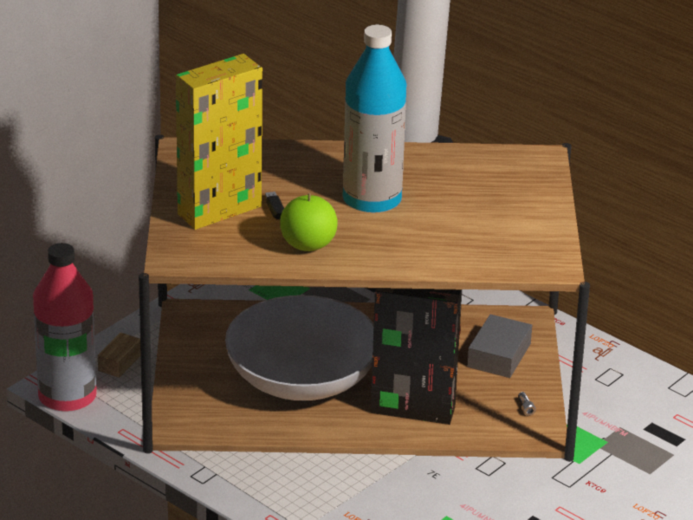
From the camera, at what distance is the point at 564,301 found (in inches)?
193.05

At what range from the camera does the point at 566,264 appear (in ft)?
9.631

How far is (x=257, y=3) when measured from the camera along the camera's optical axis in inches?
229.59

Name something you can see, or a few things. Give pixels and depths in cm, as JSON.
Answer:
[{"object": "bottle", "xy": [374, 126], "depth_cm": 295.0}, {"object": "block", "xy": [500, 346], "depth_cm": 315.5}]

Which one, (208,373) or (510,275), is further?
(208,373)

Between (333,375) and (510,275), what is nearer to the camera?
(510,275)

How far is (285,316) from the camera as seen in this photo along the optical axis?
3192mm

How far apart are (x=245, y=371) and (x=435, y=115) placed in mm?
407

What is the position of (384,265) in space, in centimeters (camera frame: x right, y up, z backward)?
(4.2, -0.6, -292.6)

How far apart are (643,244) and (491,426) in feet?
6.716

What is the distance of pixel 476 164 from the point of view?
3.106m

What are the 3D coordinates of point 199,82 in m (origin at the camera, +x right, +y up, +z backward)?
(-0.161, 0.194, -2.883)

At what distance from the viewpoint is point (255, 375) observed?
3.054m

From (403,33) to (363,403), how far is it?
0.447 m

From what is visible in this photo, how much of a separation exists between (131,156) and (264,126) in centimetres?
174.3

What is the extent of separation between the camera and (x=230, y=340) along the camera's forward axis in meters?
3.130

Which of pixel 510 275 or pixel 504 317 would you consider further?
pixel 504 317

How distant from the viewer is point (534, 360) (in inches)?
125.33
